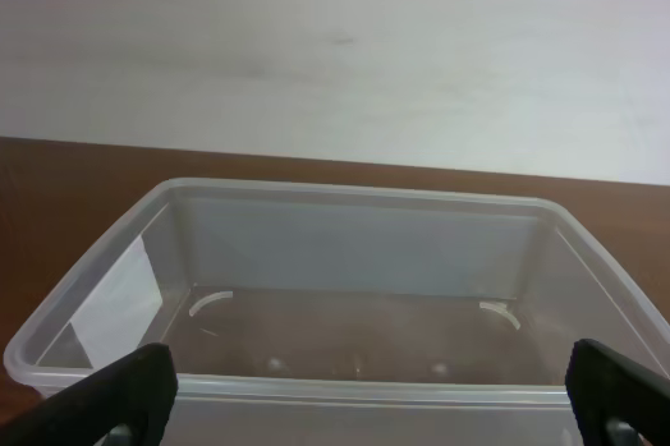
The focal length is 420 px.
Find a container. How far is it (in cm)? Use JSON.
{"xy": [368, 313], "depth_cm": 35.6}
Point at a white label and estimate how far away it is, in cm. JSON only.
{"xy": [113, 317], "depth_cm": 23.8}
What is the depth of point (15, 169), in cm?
53.2
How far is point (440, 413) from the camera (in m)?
0.24
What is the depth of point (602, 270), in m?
0.28
